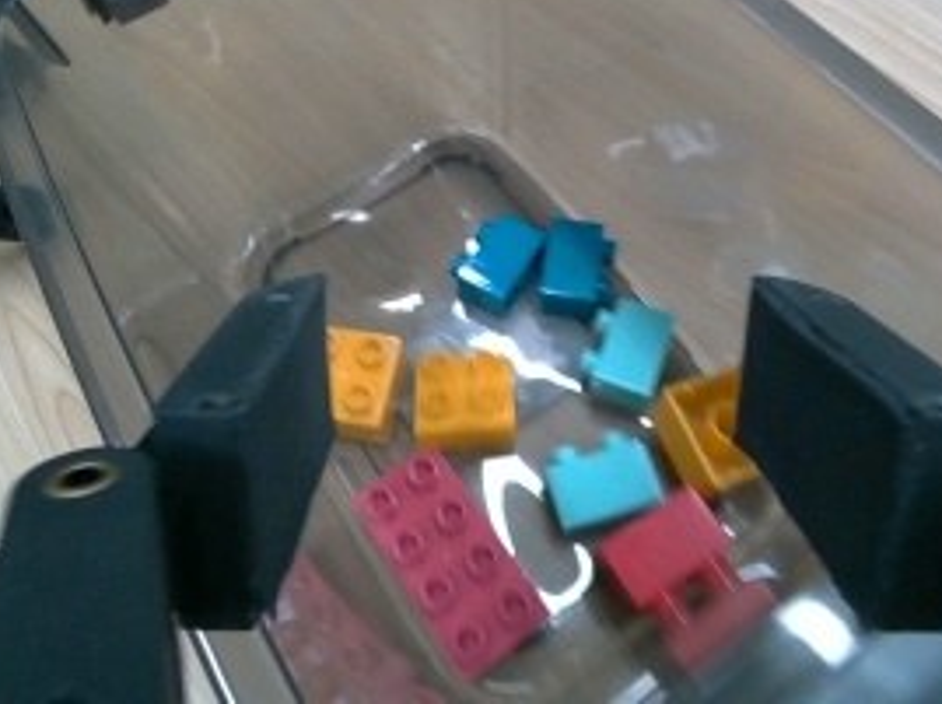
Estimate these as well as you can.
Along whichever side is longest, how long is the small teal plastic brick at pixel (604, 485)?
1: 3.2 cm
2: 6.1 cm
-> 1
What width must the gripper clear to close on the small teal plastic brick at pixel (604, 485)?
-> 1.9 cm
How far does the small teal plastic brick at pixel (604, 485) sit from the orange brick at pixel (365, 355)?
1: 8.6 cm
2: 16.7 cm
-> 1
